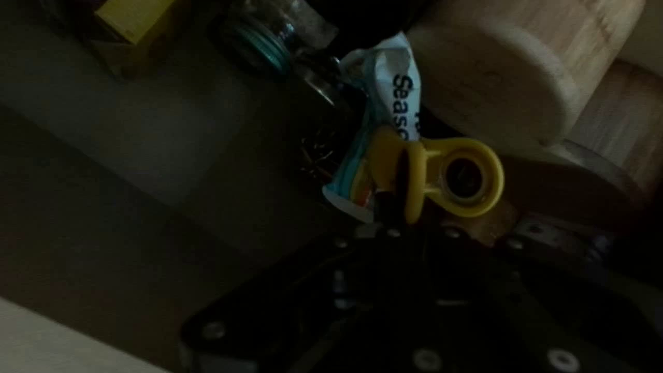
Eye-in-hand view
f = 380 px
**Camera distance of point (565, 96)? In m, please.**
0.149 metres.

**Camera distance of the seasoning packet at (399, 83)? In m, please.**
0.165 metres.

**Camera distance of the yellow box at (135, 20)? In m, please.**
0.238 metres.

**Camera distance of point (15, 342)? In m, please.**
0.095 metres.

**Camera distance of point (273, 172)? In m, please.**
0.394 metres.

